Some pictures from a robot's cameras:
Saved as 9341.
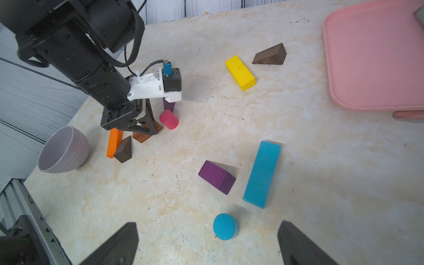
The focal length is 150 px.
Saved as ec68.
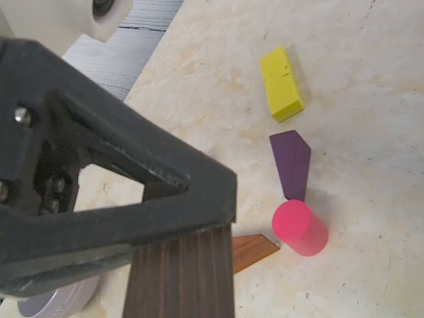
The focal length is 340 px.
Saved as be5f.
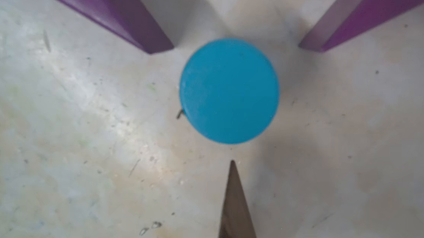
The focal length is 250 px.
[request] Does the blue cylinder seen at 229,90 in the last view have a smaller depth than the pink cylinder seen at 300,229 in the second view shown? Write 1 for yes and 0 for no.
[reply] 1
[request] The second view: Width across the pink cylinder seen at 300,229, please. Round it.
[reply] ~3 cm
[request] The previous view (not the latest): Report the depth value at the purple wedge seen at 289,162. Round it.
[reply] ~27 cm
